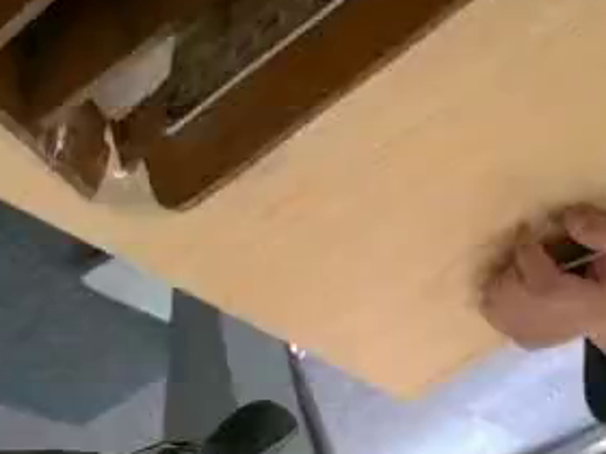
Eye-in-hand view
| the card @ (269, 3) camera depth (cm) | 21.3 |
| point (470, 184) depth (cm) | 54.0 |
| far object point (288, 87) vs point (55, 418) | point (55, 418) |
